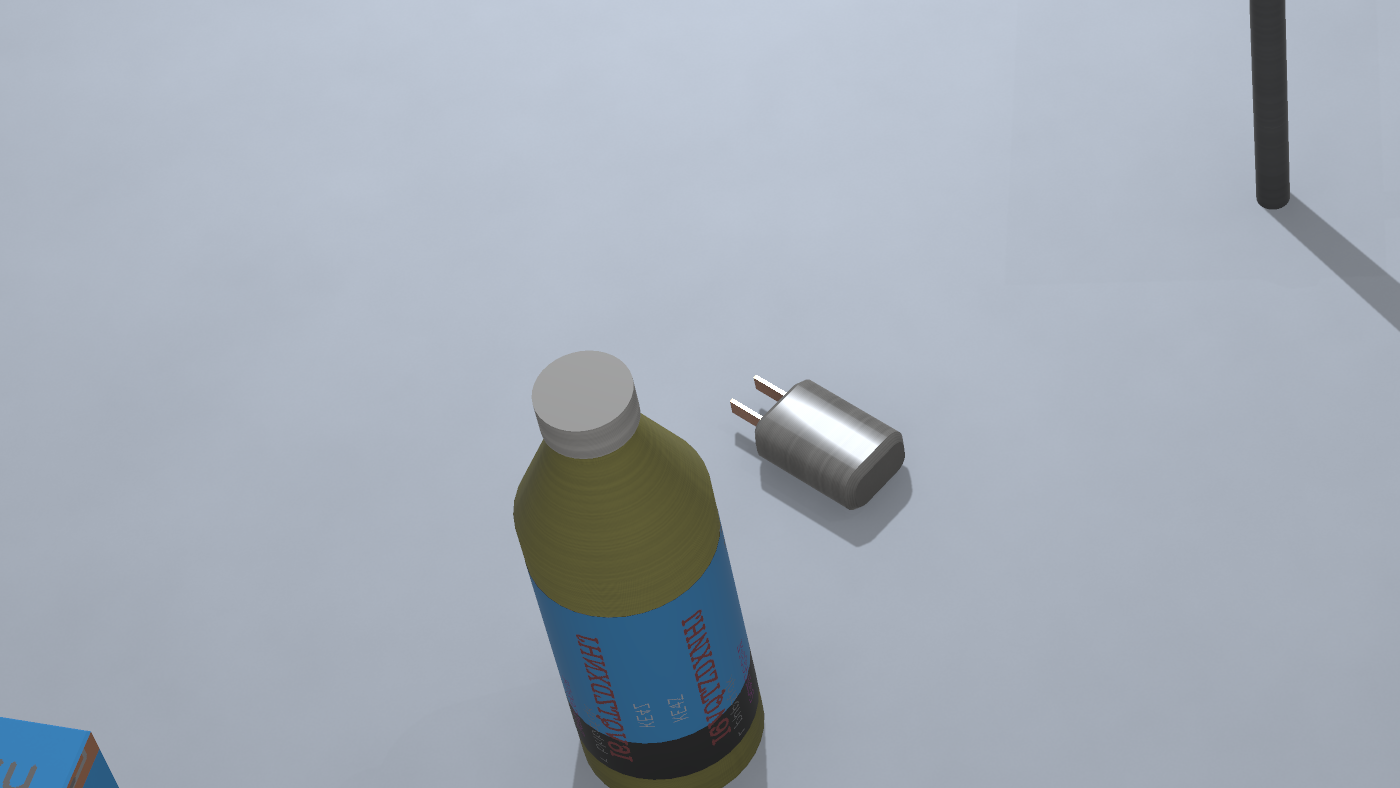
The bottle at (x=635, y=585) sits 3.5 ft from the camera.
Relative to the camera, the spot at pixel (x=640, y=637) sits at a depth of 3.6 ft.
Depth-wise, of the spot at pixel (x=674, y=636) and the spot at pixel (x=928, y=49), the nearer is the spot at pixel (x=674, y=636).
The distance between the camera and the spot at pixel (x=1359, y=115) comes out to 4.3 ft.
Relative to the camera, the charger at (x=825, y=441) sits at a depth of 4.0 ft.
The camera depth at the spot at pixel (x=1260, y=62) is 4.0 ft.
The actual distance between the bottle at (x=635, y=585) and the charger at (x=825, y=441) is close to 0.6 ft.
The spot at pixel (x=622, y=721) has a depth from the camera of 3.7 ft.
